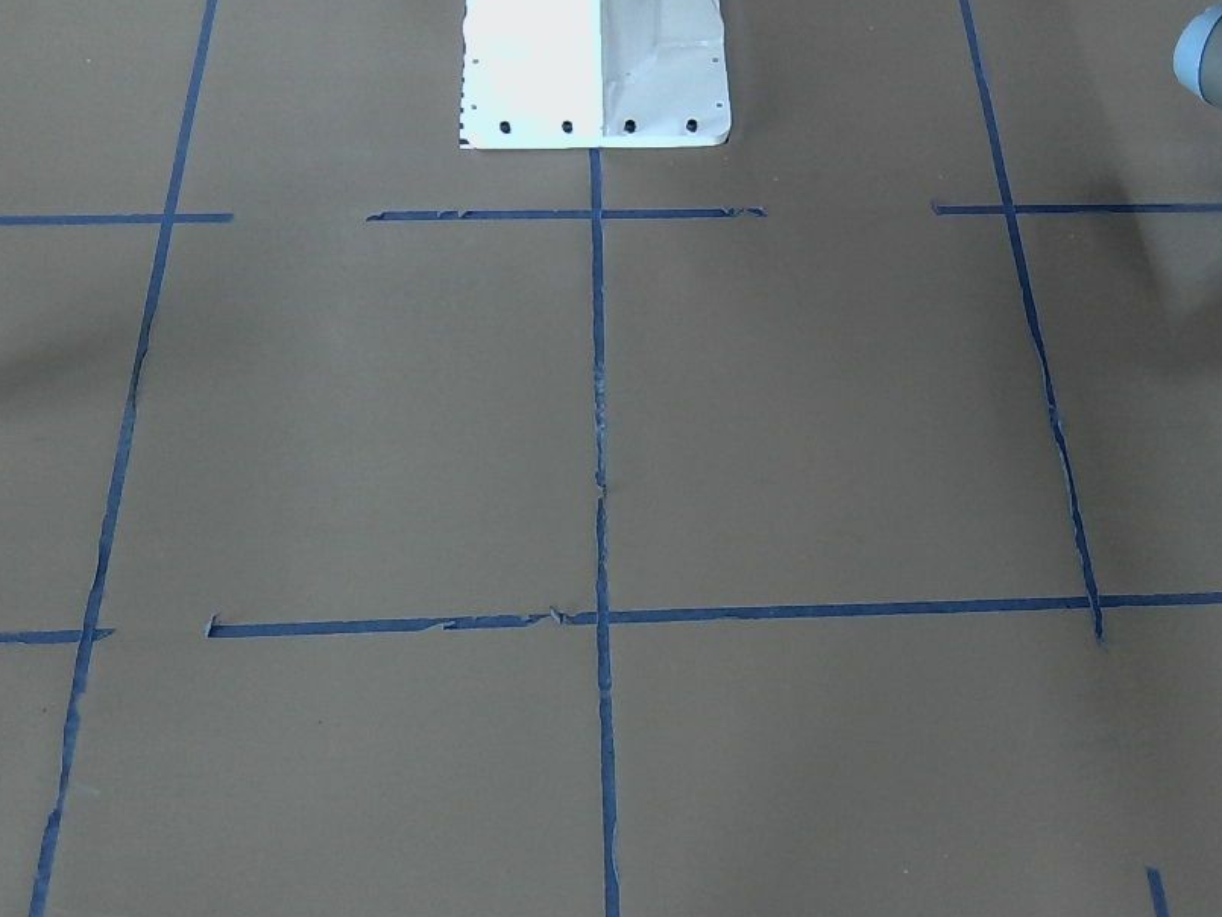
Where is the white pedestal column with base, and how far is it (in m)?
(568, 43), 0.995 m
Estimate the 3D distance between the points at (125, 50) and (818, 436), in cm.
80.1
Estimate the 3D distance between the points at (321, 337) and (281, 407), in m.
0.076
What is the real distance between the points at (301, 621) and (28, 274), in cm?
43.2
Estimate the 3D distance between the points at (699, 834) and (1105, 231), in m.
0.689
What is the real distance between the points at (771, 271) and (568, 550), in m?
0.334
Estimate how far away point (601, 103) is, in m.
1.006
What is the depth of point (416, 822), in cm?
76.7
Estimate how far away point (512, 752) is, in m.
0.787
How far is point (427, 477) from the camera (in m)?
0.878
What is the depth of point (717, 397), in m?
0.922
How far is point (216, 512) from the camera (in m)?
0.858
